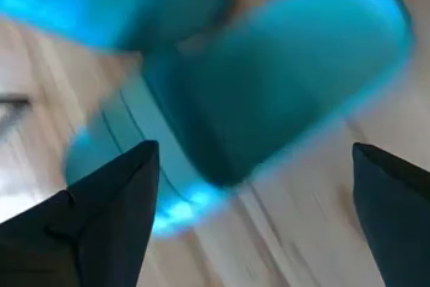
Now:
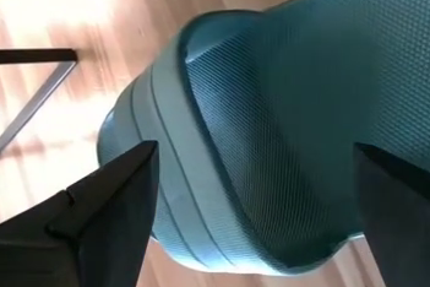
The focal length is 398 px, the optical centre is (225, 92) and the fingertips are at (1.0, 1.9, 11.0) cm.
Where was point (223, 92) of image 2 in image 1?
[173, 102]
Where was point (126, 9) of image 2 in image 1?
[81, 63]
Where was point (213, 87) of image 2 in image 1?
[168, 100]
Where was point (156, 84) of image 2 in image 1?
[129, 101]
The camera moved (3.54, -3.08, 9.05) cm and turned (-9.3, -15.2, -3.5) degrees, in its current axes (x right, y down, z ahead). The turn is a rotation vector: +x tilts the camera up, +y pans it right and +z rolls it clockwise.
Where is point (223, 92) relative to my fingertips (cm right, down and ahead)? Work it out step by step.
Match in image 1: (173, 102)
Lens distortion: small
Corrected for the turn = (173, 102) rotated by (9.3, 15.2, 3.5) degrees = (281, 37)
Parallax in x = 281 − 223 = 58 px
Pixels from centre = 281 − 225 = 56 px
Depth = (focal length × move right − pixels from centre × move ahead) / parallax = (398 × 3.54 − 56 × 9.05) / 58 = (1408.92 − 506.8) / 58 = 902.12 / 58 = 15.6 cm
Right of the camera = (x − centre x) × depth / focal length = (223 − 225) × 15.6 / 398 = -0.1 cm
Down from the camera = (y − centre y) × depth / focal length = (92 − 92) × 15.6 / 398 = 0.0 cm
From the fingertips = (right, down, depth) − fingertips = (-0.1, 0.0, 15.6) − (1.0, 1.9, 11.0) = (-1.1, -1.9, 4.6) cm
Is that point where the fingertips would close? no
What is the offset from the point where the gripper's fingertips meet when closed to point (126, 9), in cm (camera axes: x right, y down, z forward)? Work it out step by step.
Match in image 1: (81, 63)
Lens distortion: small
Corrected for the turn = (81, 63) rotated by (9.3, 15.2, 3.5) degrees = (194, -5)
Parallax in x = 194 − 126 = 68 px
Pixels from centre = 194 − 225 = -31 px
Depth = (focal length × move right − pixels from centre × move ahead) / parallax = (398 × 3.54 − (-31) × 9.05) / 68 = (1408.92 − (-280.55)) / 68 = 1689.47 / 68 = 24.8 cm
Right of the camera = (x − centre x) × depth / focal length = (126 − 225) × 24.8 / 398 = -6.2 cm
Down from the camera = (y − centre y) × depth / focal length = (9 − 92) × 24.8 / 398 = -5.2 cm
From the fingertips = (right, down, depth) − fingertips = (-6.2, -5.2, 24.8) − (1.0, 1.9, 11.0) = (-7.2, -7.1, 13.8) cm
Is that point where the fingertips would close? no
